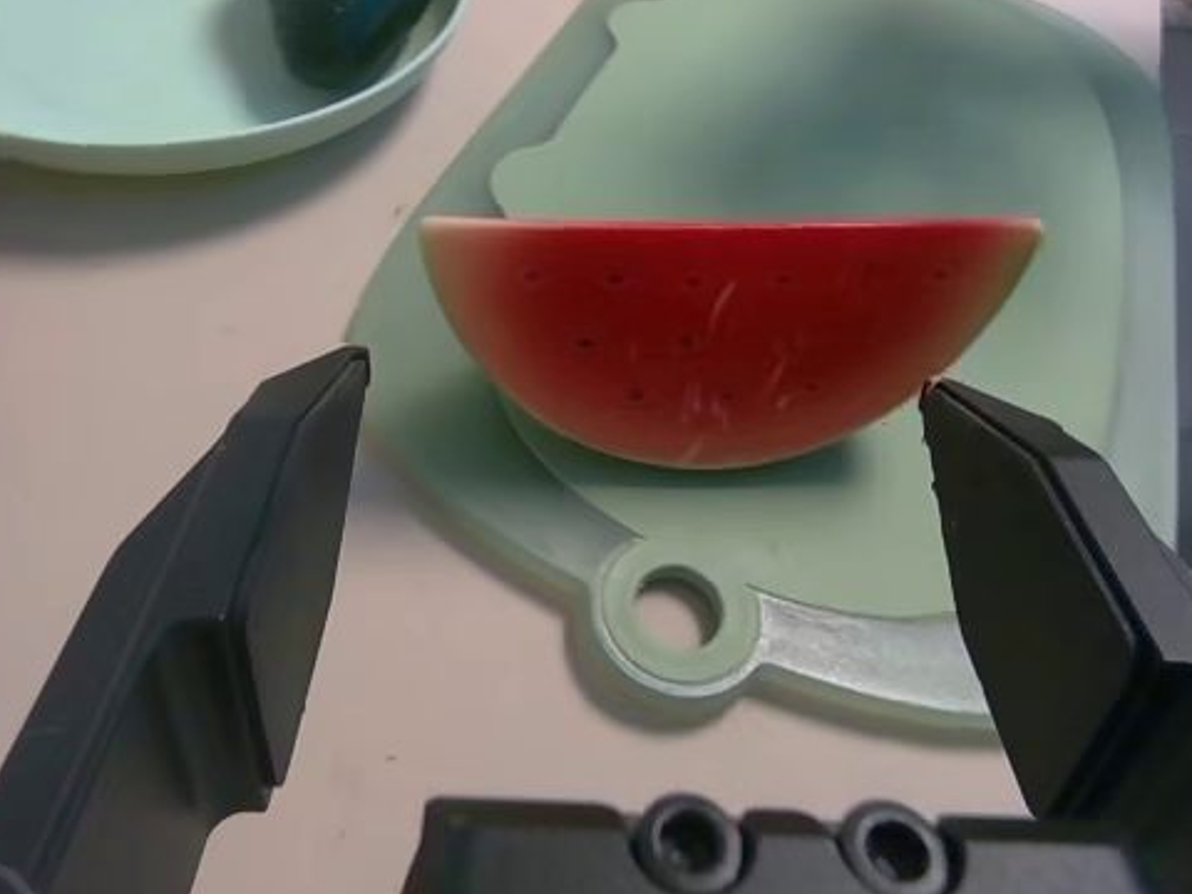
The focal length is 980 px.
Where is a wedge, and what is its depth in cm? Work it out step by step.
Location: (733, 336)
Endpoints: (460, 342), (971, 344)
Size in the image = sqrt((971 - 460)^2 + (344 - 342)^2) = 511 px
True size: about 11.6 cm
Depth = focal length * true size / size in the image = 980 * 11.6 / 511 = 22.2 cm
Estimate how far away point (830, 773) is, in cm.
20.1
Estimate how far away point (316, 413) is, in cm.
10.7
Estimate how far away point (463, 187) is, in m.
0.302
